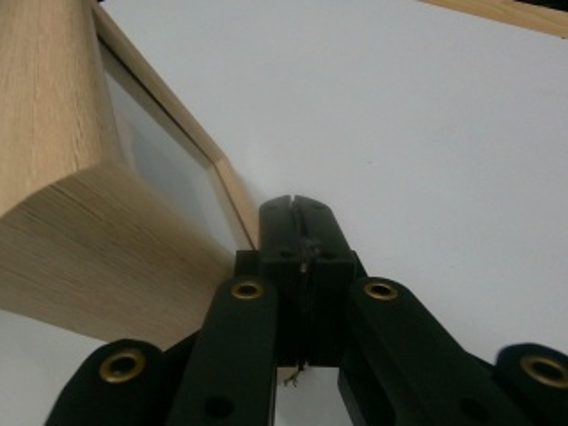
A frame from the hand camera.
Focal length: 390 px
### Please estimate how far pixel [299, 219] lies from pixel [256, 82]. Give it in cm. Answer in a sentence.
The distance is about 21.7 cm.

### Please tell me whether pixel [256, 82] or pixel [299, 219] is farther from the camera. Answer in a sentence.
The farther one is pixel [256, 82].

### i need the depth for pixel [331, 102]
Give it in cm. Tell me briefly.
Depth: 26.8 cm.

